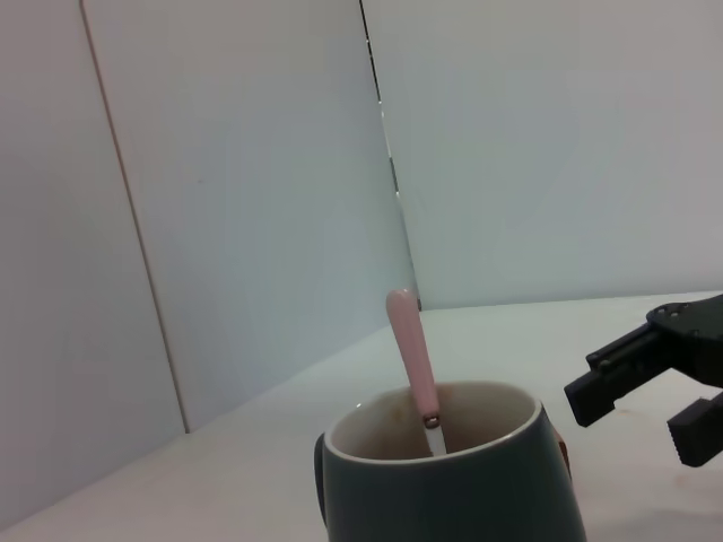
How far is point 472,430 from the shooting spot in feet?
0.872

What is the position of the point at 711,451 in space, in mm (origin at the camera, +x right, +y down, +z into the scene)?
(150, 75, 292)

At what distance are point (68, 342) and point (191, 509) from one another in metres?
0.173

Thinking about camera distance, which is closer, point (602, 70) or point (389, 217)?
point (602, 70)

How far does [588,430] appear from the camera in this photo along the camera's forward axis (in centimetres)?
43.3

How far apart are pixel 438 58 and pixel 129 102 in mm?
399

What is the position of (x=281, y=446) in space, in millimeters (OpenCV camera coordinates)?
(-55, 132, 526)

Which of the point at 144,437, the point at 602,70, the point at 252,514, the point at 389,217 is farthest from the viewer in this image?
the point at 389,217

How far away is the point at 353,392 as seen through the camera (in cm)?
62.3

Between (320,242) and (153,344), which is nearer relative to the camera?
(153,344)

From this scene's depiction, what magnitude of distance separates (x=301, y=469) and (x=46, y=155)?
1.004ft

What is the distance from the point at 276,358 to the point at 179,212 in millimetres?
183

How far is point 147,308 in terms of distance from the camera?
1.941 feet

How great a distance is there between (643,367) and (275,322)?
444mm

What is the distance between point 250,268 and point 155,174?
0.135m

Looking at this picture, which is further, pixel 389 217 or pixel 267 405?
pixel 389 217

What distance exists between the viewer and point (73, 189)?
547mm

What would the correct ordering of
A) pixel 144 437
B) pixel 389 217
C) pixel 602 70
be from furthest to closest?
pixel 389 217, pixel 602 70, pixel 144 437

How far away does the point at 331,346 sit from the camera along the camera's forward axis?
30.71 inches

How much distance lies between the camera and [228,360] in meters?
0.657

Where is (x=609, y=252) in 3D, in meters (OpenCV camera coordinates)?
(0.282, -0.024, 0.764)

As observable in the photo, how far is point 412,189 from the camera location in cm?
90.0

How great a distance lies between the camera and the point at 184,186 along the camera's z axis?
0.635 metres
